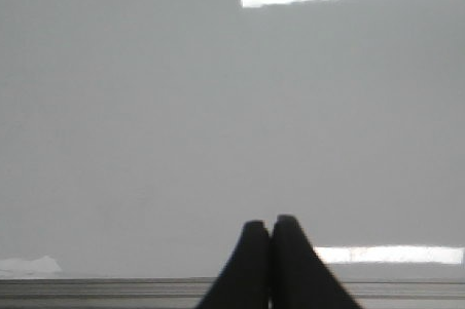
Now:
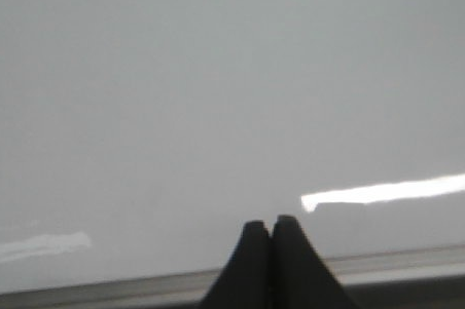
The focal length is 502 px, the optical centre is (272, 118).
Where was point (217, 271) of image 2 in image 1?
[200, 284]
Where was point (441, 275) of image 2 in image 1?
out of view
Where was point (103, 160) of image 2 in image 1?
[98, 156]
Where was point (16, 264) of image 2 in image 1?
out of view
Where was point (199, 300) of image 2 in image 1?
out of view
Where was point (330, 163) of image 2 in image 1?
[331, 184]
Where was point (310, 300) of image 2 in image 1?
on the gripper
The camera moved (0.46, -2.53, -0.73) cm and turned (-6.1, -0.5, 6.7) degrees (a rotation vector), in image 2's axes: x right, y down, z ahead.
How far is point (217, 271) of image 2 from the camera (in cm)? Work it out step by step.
Match in image 1: (200, 284)
Lens distortion: small
Without the rotation = (200, 284) rotated by (6.1, 0.5, -6.7) degrees = (223, 233)
Shift in y = 233 - 271 = -38 px
Pixels from centre = 233 - 118 = 115 px
Depth = (focal length * move down - pixels from centre * move ahead) / shift = (502 * (-2.53) - 115 * (-0.73)) / (-38) = (-1270.06 - (-83.95)) / (-38) = -1186.11 / (-38) = 31.2 cm
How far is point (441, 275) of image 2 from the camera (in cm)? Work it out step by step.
Match in image 1: out of view, so can't triangulate
Depth by eye ≈ 29.4 cm
